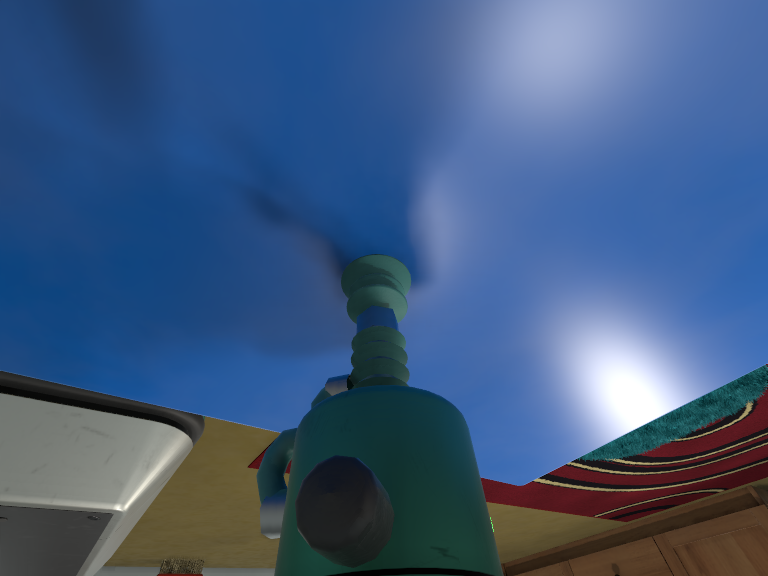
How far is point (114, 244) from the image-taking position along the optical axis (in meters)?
0.11

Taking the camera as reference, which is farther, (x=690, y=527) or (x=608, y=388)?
(x=690, y=527)

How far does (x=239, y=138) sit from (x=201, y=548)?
1682 millimetres

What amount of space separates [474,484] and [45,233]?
0.14m

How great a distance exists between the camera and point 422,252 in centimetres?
11.8

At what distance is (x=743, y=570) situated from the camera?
1.38 meters

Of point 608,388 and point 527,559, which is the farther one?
point 527,559

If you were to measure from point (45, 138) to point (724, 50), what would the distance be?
16.8 centimetres

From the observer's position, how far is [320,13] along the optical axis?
76 millimetres

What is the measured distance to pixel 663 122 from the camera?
0.09m

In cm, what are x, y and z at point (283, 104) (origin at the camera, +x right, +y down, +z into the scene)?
(-2.5, -4.5, 8.7)

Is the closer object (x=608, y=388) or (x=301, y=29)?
(x=301, y=29)

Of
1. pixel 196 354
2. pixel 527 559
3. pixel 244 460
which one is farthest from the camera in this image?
pixel 527 559

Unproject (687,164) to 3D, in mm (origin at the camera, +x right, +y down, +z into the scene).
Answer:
(88, -36, 102)

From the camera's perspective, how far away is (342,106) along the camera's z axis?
0.09 m

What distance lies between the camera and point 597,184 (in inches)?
4.12

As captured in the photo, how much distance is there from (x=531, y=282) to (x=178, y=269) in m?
0.12

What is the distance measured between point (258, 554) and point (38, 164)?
1.79 m

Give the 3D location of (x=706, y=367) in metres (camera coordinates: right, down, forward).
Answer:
(0.155, 0.038, 0.169)

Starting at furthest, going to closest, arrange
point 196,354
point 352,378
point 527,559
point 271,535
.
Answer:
point 527,559 → point 196,354 → point 352,378 → point 271,535

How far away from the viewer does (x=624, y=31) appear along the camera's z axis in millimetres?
80

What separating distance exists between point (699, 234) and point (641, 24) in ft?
0.24

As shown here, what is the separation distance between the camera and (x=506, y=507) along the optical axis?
1324 millimetres
